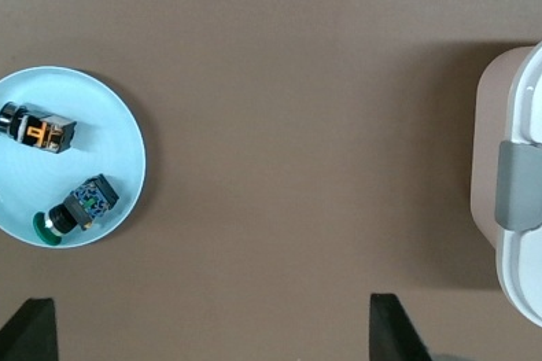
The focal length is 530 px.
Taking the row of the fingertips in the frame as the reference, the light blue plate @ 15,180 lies above it.
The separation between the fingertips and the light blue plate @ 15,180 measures 45 cm.
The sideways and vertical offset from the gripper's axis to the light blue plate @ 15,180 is 23 cm left and 5 cm down.
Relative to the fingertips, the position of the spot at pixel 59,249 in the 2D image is higher.
